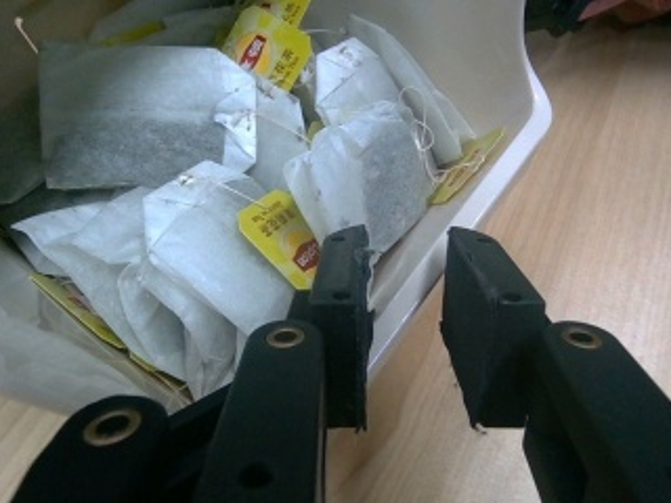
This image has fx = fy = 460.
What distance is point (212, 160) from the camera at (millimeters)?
Around 124 millimeters.

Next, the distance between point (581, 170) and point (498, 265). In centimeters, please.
My estimate is 13.1 centimeters.

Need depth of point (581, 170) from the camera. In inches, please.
I'd say 7.3 inches.

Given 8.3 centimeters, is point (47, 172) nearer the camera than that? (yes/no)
No.

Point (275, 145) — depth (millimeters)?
The depth is 126 millimeters.

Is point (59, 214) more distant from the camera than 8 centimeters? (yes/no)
Yes.

